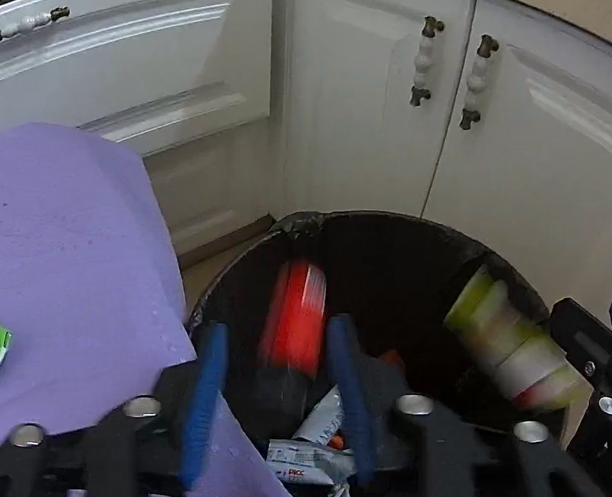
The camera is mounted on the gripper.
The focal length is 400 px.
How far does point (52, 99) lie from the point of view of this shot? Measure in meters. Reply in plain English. In this image, the depth of point (52, 99) is roughly 0.438 meters.
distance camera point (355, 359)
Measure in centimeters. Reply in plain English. Along the camera's viewing axis, point (355, 359) is 9.8 centimeters out.
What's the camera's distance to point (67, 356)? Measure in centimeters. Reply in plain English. From the lens, point (67, 356) is about 13.8 centimeters away.
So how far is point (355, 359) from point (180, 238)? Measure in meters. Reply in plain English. Point (355, 359) and point (180, 238) sit about 0.802 meters from each other.
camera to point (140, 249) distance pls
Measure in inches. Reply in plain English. Point (140, 249) sits 7.4 inches from the camera.
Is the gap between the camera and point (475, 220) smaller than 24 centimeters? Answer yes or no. No
